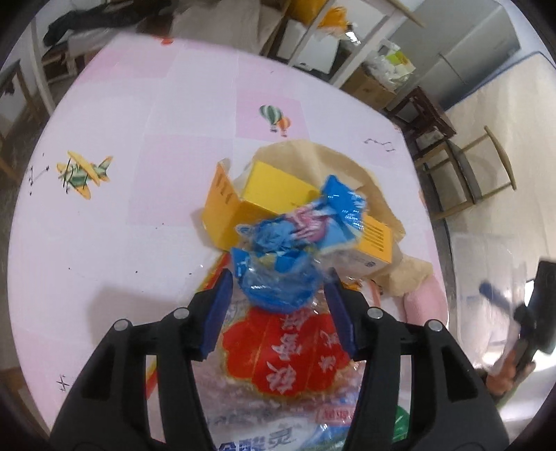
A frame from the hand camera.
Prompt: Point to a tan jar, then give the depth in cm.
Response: Not visible

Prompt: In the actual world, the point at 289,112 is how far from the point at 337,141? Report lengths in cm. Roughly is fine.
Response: 8

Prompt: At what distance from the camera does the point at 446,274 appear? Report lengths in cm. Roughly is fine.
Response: 112

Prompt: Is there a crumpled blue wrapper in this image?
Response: Yes

